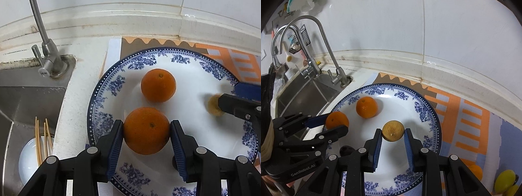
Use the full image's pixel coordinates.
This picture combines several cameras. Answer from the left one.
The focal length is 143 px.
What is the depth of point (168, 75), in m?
0.155
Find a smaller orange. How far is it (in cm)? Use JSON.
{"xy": [158, 85], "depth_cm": 14.9}
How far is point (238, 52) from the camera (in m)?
0.257
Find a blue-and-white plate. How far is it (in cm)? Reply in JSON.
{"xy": [111, 83], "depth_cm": 17.0}
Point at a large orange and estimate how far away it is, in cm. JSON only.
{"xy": [146, 130], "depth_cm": 9.9}
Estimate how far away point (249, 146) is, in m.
0.130
